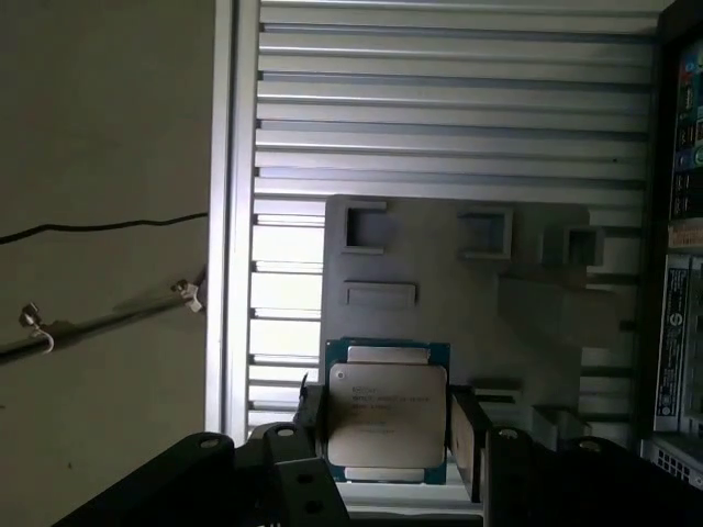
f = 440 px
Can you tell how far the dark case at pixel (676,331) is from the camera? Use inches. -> 13.5
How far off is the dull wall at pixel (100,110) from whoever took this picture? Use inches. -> 46.4
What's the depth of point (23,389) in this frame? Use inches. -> 47.9
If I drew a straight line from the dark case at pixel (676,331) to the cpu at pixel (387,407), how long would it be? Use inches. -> 12.1
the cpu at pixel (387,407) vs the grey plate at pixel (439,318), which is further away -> grey plate
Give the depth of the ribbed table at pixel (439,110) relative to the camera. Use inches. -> 14.1
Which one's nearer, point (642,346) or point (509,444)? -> point (509,444)
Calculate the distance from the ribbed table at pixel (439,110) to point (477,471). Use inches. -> 12.1
